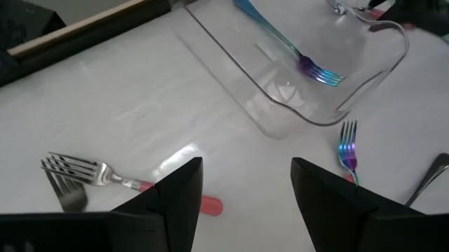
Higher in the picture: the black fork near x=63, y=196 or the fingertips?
the fingertips
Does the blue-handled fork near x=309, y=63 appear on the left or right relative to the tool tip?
right
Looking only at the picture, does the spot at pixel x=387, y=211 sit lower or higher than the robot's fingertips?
lower
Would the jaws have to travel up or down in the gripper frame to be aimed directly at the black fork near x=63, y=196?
down
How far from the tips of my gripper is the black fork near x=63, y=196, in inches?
9.8
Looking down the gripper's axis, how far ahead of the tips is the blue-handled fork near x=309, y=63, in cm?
28.2
